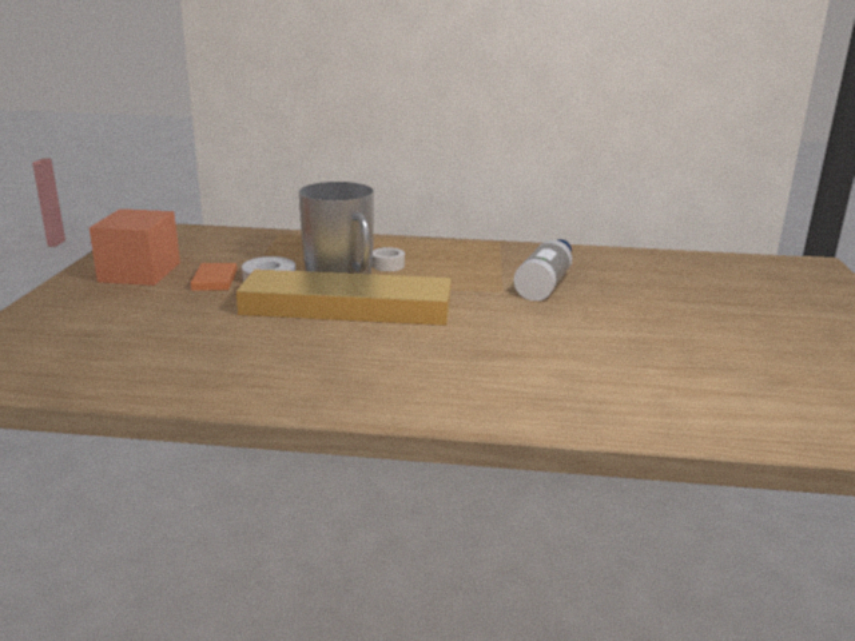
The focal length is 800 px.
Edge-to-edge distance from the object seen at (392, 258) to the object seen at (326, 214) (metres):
0.008
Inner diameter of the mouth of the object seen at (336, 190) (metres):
0.097
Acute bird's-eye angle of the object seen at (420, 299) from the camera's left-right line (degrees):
5
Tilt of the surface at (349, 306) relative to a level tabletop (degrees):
90
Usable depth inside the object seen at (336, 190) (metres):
0.113
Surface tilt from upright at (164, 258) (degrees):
0
